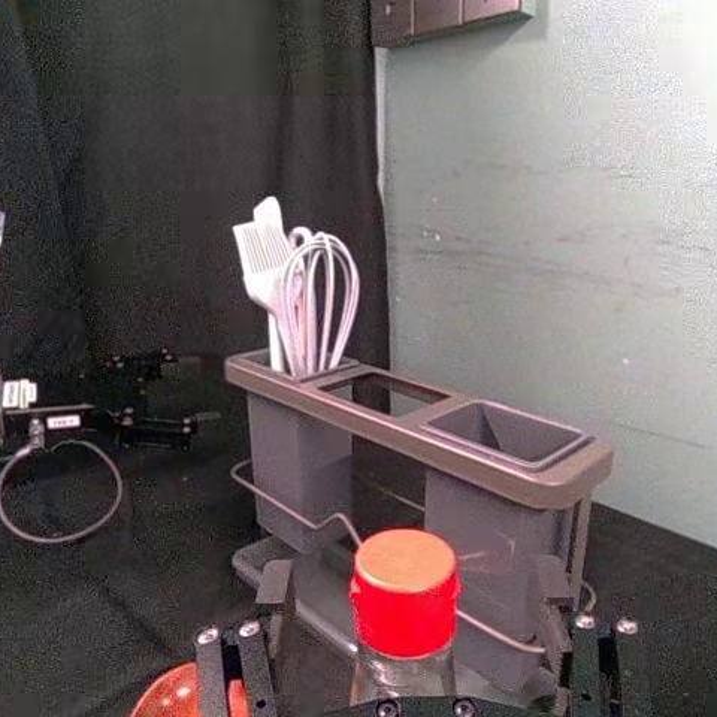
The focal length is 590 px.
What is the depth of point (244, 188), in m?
0.900
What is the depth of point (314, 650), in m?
0.359
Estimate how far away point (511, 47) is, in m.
0.780
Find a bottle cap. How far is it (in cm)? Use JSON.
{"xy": [407, 589], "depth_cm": 15.3}
